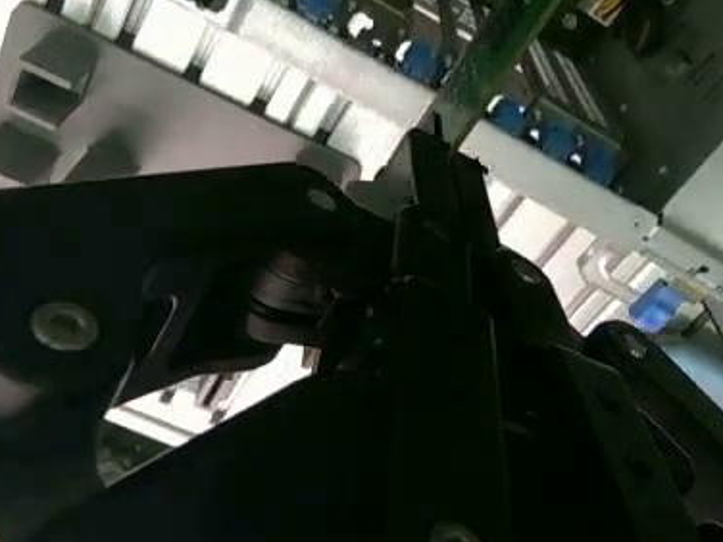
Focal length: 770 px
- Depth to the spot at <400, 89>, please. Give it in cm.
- 23.9 cm
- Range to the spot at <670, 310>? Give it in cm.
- 29.4 cm
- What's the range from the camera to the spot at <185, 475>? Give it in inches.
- 2.8 in
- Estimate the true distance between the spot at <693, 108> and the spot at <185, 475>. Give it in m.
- 0.259 m
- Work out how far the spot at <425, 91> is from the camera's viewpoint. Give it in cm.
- 23.9 cm
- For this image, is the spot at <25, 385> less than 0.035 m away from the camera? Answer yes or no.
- no
